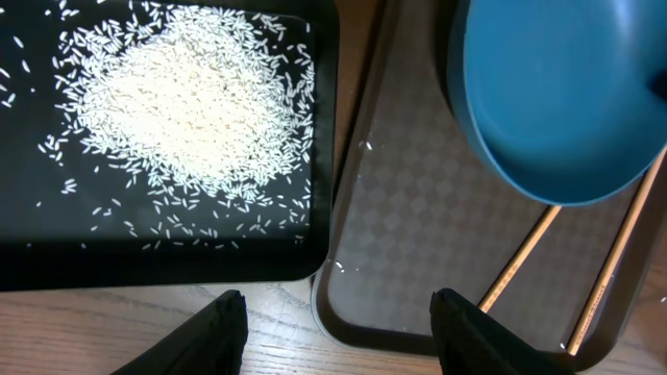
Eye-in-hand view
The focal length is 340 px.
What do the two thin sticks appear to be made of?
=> They appear to be made of wood or bamboo.
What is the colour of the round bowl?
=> Blue
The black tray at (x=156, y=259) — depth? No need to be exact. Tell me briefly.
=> Looks like 9 in.
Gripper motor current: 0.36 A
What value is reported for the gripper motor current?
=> 0.36 A
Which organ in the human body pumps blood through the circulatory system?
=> The heart pumps blood through the circulatory system.
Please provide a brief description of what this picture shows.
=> The picture shows a dark tray holding a pile of white, rice-like grains beside another tray with a blue bowl and two thin sticks, with the dark tips of a gripper at the lower edge.
